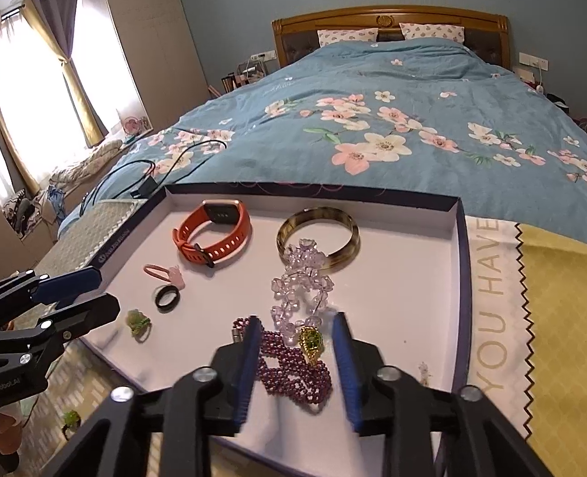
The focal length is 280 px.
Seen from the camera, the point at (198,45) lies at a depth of 221.5 cm.
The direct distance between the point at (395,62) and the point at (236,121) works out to 98.5 cm.
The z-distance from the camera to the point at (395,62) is 122.5 cm.
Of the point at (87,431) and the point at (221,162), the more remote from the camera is the point at (221,162).
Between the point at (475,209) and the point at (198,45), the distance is 299.2 cm.
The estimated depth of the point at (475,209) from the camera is 30.3 cm.
